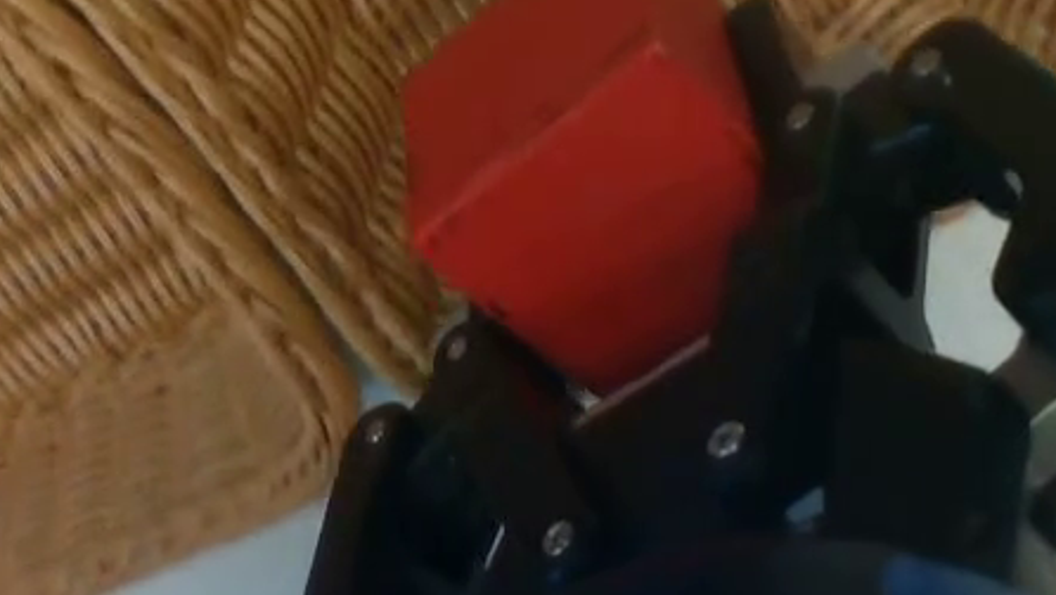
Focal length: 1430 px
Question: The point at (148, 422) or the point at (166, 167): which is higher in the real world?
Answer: the point at (166, 167)

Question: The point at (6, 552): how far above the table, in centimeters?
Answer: about 4.6 centimetres

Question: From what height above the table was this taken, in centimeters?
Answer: about 32.3 centimetres

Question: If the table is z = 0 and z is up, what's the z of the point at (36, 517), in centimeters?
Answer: about 3.9 centimetres

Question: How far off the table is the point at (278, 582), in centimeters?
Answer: about 0.0 centimetres

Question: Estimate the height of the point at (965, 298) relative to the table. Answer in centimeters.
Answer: about 0.0 centimetres

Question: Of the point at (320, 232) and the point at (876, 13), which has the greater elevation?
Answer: the point at (320, 232)

